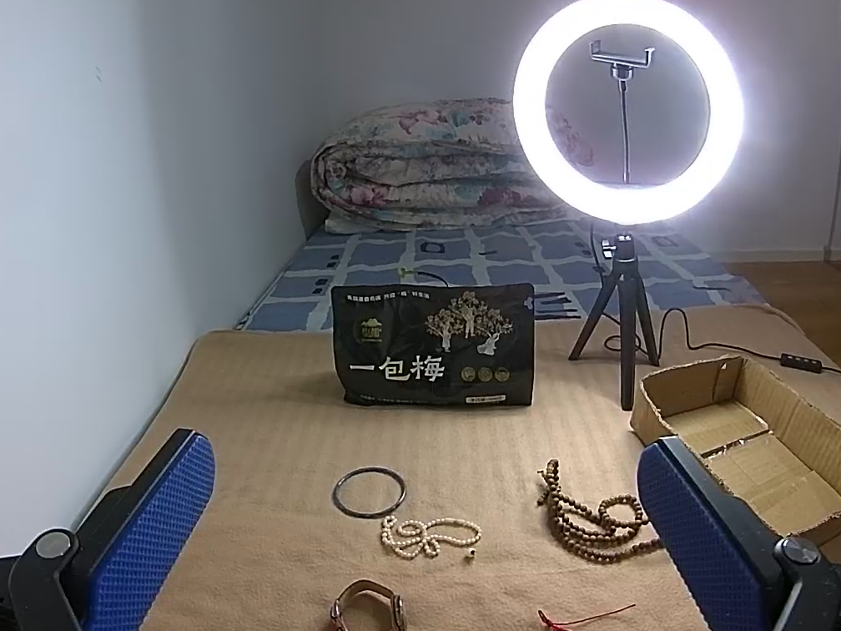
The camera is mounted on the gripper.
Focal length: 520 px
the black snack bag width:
144 millimeters
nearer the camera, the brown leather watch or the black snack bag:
the brown leather watch
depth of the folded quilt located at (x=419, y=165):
1302 millimeters
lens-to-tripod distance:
583 millimeters
